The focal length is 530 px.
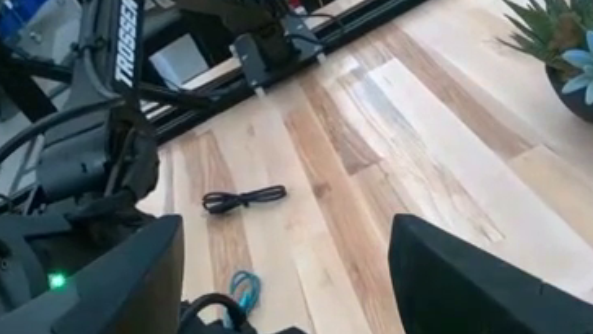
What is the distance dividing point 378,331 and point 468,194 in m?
0.158

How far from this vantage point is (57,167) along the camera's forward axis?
33.7 centimetres

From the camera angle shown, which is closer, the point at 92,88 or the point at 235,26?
the point at 92,88

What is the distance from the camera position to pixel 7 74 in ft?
2.473

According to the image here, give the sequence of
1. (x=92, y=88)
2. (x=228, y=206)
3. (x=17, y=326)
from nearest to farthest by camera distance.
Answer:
(x=17, y=326)
(x=92, y=88)
(x=228, y=206)

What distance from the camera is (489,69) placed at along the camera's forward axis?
2.120 ft

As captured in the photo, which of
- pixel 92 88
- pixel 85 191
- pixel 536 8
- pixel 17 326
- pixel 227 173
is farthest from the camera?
pixel 227 173

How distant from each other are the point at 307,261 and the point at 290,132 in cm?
24.5

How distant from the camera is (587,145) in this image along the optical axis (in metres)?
0.498

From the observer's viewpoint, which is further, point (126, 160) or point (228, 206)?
point (228, 206)

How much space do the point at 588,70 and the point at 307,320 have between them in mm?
310

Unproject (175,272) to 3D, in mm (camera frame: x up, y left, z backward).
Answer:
(-19, 22, -95)

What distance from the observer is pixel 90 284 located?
73 millimetres

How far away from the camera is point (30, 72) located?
2.529ft

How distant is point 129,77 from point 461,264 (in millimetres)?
361

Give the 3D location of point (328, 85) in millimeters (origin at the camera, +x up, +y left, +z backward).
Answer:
(120, -44, -788)

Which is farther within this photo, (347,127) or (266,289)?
(347,127)

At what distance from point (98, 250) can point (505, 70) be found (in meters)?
0.507

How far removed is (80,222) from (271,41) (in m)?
0.556

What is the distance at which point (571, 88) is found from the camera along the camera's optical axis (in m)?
0.453

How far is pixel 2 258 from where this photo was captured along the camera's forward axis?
0.265 m

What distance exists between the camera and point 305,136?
712 millimetres

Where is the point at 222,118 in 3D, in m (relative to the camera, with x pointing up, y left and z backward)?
(0.081, 0.124, -0.866)
